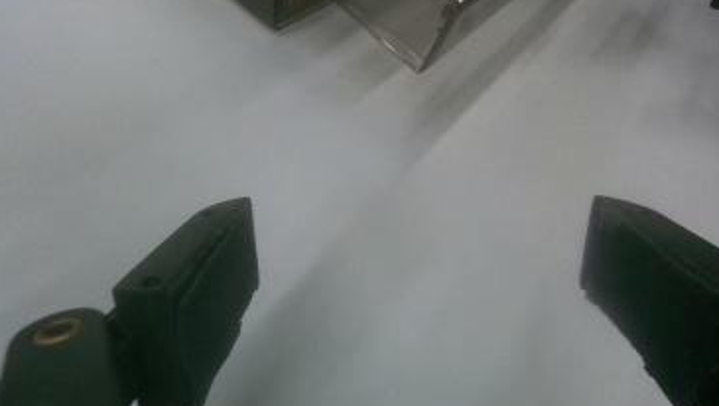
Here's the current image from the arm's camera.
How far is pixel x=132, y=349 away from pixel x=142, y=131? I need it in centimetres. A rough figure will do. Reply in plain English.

The estimated distance from pixel x=142, y=131 to pixel x=132, y=349 is 12 cm.

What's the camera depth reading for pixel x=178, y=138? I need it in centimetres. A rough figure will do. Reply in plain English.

Pixel x=178, y=138 sits 16 cm from the camera.

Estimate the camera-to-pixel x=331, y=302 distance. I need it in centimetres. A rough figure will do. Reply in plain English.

The range from the camera to pixel x=331, y=302 is 14 cm.

